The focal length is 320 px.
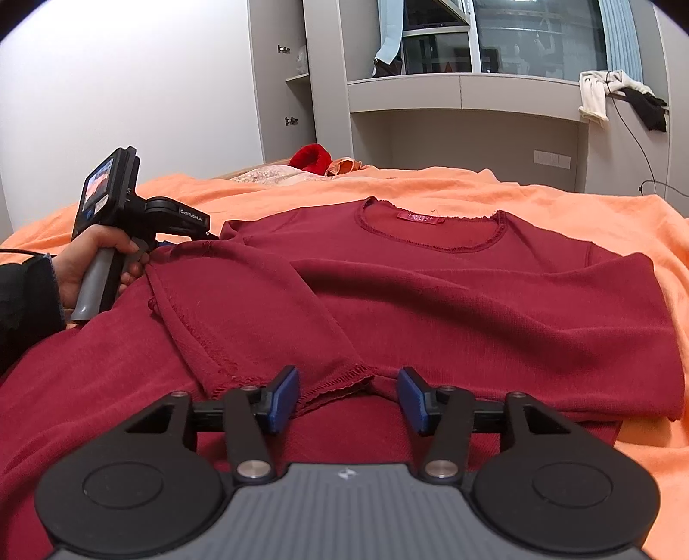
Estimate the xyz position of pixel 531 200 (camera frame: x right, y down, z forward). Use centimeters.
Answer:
(29.2, -16.2, 43.3)

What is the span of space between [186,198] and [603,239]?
717 millimetres

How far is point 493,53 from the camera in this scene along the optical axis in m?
1.616

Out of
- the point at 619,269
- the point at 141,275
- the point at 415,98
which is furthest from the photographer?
the point at 415,98

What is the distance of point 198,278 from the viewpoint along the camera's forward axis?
246mm

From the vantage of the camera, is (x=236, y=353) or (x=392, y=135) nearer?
(x=236, y=353)

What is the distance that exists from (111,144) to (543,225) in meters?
1.793

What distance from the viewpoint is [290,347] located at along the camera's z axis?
169mm

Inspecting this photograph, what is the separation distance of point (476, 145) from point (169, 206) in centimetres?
211.0

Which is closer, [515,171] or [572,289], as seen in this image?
[572,289]

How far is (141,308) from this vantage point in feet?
0.754

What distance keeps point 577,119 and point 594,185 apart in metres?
0.338

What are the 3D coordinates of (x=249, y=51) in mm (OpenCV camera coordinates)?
(-645, -1634, 1536)

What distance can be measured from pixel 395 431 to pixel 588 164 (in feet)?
5.524

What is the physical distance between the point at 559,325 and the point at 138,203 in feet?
1.269

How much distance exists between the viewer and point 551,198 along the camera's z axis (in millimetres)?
412

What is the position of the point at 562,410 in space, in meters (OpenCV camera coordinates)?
(0.105, 0.054, 0.125)

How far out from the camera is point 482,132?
1787 millimetres

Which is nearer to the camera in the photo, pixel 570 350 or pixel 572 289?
pixel 570 350

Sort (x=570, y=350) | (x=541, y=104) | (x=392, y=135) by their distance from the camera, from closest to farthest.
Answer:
(x=570, y=350) < (x=541, y=104) < (x=392, y=135)

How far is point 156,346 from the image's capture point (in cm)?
18.6

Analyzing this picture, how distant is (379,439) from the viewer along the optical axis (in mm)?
128

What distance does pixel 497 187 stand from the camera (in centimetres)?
46.7
